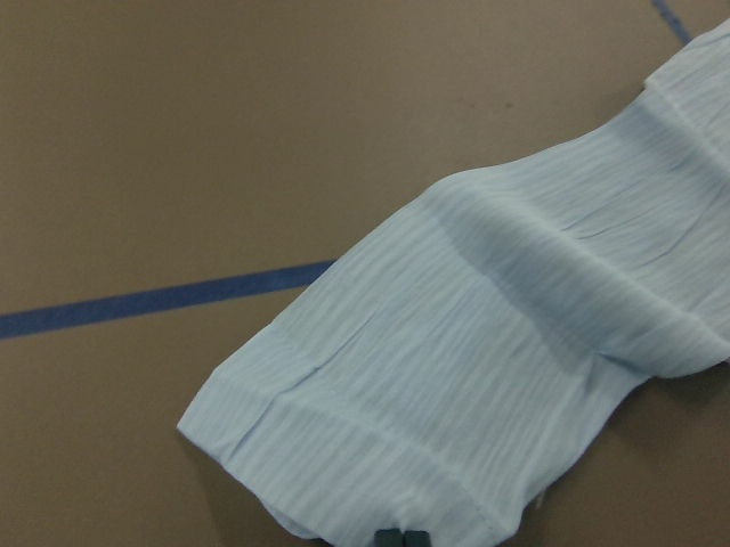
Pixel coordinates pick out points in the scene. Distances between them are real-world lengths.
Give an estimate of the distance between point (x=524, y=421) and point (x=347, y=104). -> 171 mm
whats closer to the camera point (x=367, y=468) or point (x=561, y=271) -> point (x=367, y=468)
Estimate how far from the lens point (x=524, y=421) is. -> 200 mm
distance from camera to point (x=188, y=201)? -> 229 mm
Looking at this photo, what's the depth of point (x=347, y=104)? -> 268 mm
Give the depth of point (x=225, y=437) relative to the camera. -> 183 mm
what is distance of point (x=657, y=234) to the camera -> 251 mm
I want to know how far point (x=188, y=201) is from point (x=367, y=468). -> 134 mm
